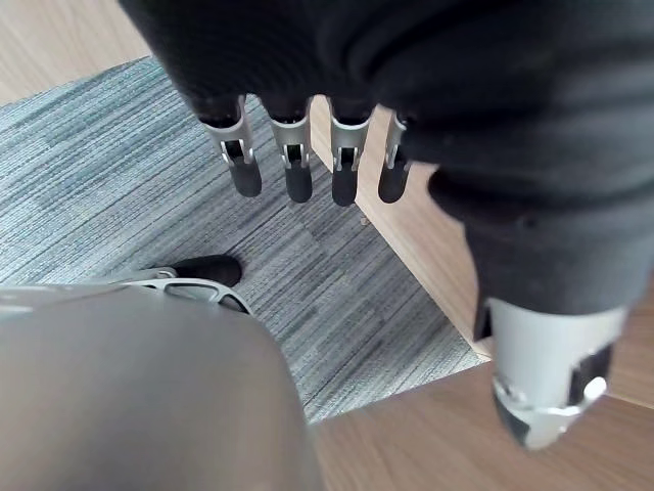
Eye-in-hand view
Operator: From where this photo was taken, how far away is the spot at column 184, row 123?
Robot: 56.7 cm.
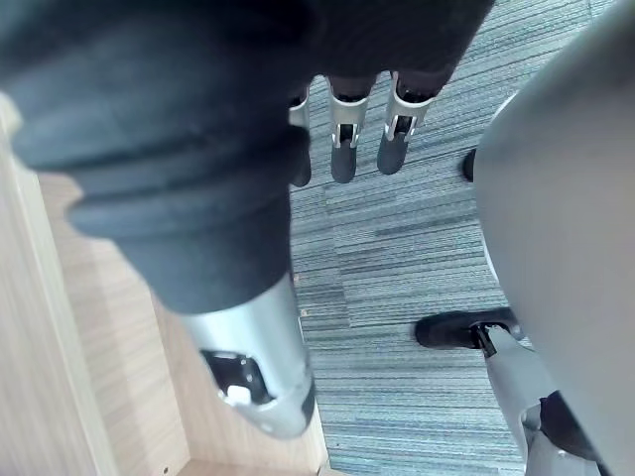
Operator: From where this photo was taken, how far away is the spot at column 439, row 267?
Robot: 57.9 cm.
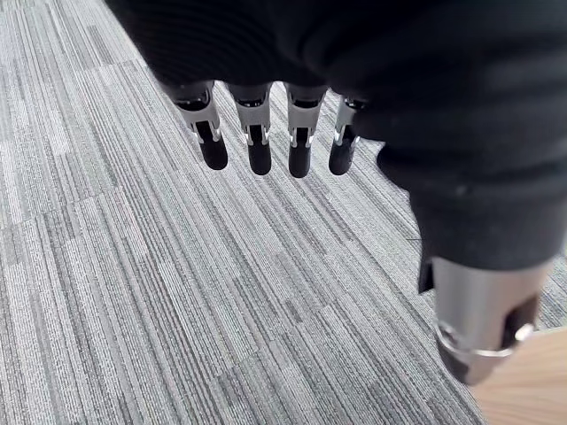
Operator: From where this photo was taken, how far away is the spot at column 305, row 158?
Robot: 16.4 cm.
